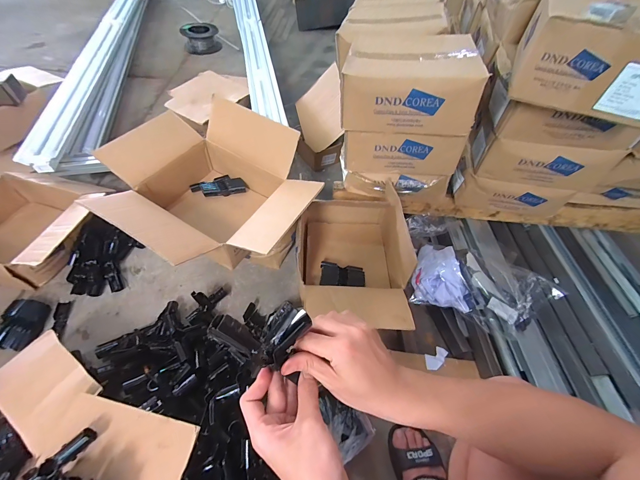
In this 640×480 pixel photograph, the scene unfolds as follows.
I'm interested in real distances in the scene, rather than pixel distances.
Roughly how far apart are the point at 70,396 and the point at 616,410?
126.4cm

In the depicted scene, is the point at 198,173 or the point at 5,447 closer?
the point at 5,447

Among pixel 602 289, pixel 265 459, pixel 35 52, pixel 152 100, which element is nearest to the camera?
pixel 265 459

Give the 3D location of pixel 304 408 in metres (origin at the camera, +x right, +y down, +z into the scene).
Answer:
(-0.016, 0.176, 0.298)

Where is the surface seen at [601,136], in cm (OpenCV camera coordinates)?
(64.5, -23.7, 65.4)

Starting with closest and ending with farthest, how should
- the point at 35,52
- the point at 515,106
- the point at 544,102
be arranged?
1. the point at 544,102
2. the point at 515,106
3. the point at 35,52

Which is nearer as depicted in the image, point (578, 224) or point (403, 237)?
point (403, 237)

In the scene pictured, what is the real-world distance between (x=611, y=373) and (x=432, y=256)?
21.08 inches

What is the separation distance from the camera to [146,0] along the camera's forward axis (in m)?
2.05

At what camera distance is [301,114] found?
1265 mm

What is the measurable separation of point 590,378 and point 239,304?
0.97 m

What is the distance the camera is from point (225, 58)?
1798 millimetres

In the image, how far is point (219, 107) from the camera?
828mm

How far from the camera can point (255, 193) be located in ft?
3.11

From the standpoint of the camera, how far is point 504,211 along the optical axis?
0.92m

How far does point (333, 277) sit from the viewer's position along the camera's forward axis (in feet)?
2.78

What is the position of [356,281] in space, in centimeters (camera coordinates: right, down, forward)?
(10.7, 12.2, 84.2)

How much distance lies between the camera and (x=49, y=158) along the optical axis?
0.94 metres

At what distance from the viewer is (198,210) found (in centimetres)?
91.8

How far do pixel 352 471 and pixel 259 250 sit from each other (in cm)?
55.0

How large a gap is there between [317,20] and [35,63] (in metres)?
1.80

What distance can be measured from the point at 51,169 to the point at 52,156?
0.04 meters
